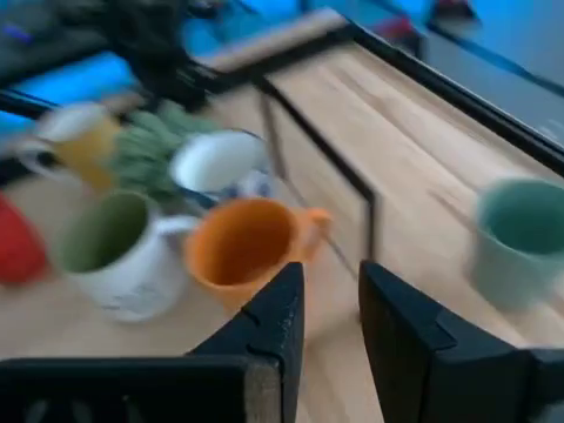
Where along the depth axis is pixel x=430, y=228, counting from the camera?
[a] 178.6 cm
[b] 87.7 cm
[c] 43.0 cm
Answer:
[c]
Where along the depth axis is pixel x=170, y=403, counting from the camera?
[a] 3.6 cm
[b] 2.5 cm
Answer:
[a]
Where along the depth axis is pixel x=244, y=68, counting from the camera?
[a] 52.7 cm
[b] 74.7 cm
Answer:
[b]
